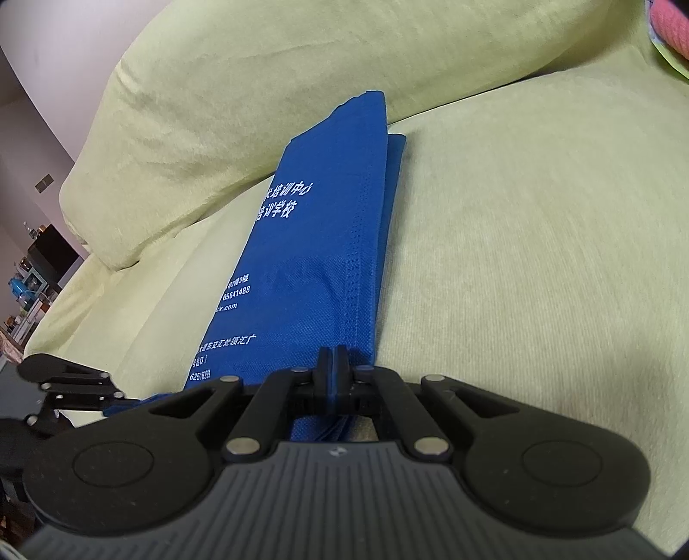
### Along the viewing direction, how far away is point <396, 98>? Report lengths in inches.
Its depth is about 17.2 in.

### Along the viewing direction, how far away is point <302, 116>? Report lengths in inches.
Its depth is about 19.5 in.

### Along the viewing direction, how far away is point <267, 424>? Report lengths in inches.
Its depth is about 2.5 in.

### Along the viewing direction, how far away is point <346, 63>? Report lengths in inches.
Its depth is about 16.2 in.

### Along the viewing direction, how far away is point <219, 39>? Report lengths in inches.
Its depth is about 15.9 in.

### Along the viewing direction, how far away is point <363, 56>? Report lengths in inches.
Its depth is about 15.7 in.

